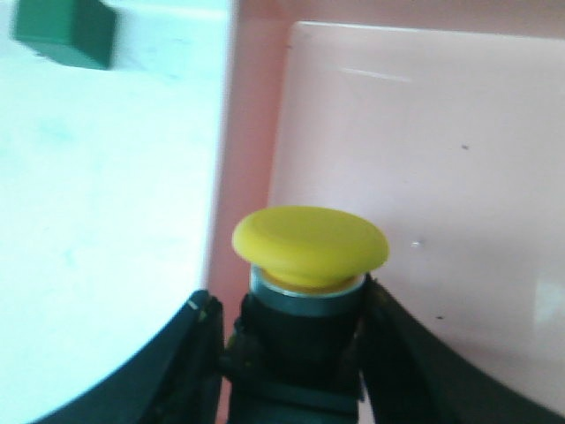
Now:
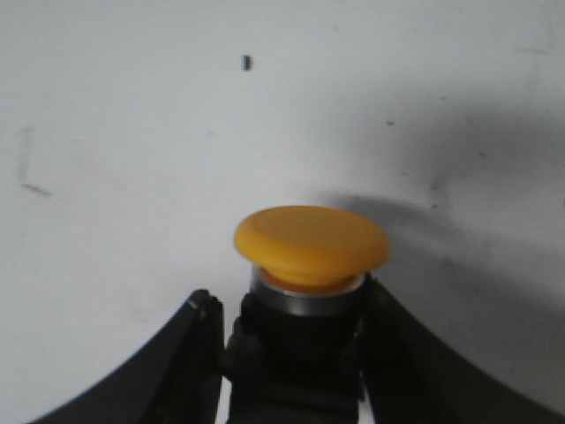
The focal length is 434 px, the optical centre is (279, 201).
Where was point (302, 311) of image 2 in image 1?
moved
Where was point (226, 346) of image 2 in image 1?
on the gripper
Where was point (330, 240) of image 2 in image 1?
moved
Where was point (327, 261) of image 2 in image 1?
moved
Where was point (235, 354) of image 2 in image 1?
on the gripper
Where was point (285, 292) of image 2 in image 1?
moved
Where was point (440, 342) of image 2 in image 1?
on the gripper
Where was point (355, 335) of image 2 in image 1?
on the gripper
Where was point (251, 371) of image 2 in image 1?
on the gripper
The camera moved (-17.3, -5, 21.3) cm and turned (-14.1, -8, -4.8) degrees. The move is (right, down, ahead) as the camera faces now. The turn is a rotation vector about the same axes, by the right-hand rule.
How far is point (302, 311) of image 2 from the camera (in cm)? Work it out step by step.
In image 1: it moved, so can't triangulate
Depth by eye ≈ 9.4 cm
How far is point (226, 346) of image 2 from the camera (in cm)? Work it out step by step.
In image 1: it moves with the camera, so can't triangulate
Depth by eye ≈ 8.4 cm
